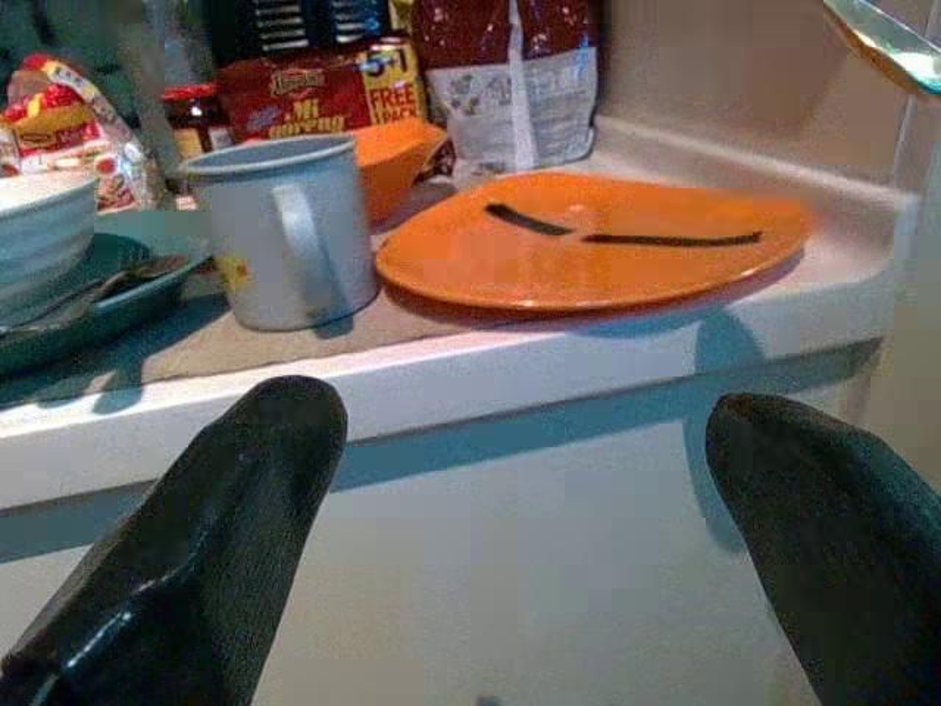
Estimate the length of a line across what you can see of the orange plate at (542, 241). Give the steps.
Physical size ≈ 21.3 cm
Edge pixels: (396, 233), (792, 255)
Size in pixels = √((792 − 396)² + (255 − 233)²) = 397 px
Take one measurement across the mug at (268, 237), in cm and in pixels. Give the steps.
Physical size ≈ 7.2 cm
Edge pixels: (214, 248), (367, 219)
Size in pixels = √((367 − 214)² + (248 − 219)²) = 156 px
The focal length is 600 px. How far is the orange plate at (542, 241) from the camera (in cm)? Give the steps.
Depth = focal length × physical size ÷ size in pixels = 600 × 21.3 ÷ 397 = 32.2 cm
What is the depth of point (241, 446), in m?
0.07
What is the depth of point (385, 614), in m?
0.34
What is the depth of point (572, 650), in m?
0.40
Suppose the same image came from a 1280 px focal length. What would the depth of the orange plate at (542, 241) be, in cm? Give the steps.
Depth = focal length × physical size ÷ size in pixels = 1280 × 21.3 ÷ 397 = 68.7 cm
